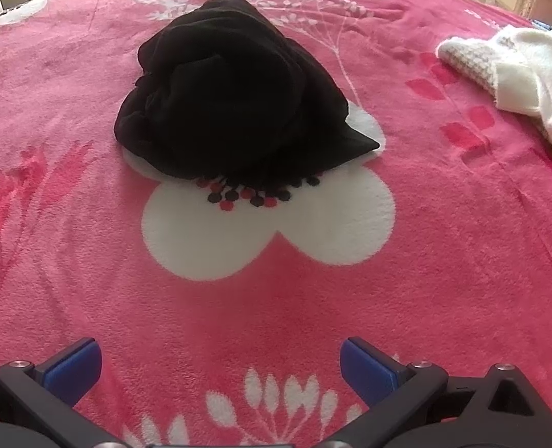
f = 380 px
Tell me whether the spot at (331, 126) is closer to the camera than the spot at (350, 102).
yes
Can you tell me whether the spot at (460, 99) or the spot at (67, 264) is closer to the camera?
spot at (67, 264)
How far away from the viewer does the spot at (186, 24) sit? (in centimeters)
27.5
Which one is closer to the lens, the spot at (195, 58) or the spot at (8, 61), in this image?
spot at (195, 58)
What's the distance between the spot at (195, 58) and the spot at (350, 102)? (in centimeters)
17.5
